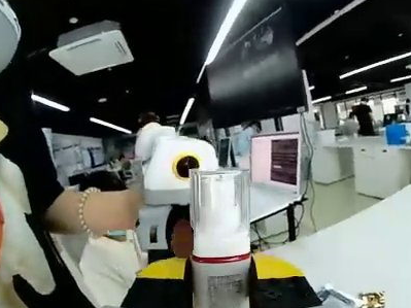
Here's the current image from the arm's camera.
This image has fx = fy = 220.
(1) Need the closer of the pump bottle at [221, 263] and point [169, 303] to the camera.
Solution: Point [169, 303], by the look of it.
(2) Give me the range from the camera to point [386, 181]. Measure in meters.
Solution: 2.00 meters from the camera.
(3) Can you tell how far point [395, 182] is from the camera, in meters?
Solution: I'd say 1.87 meters.
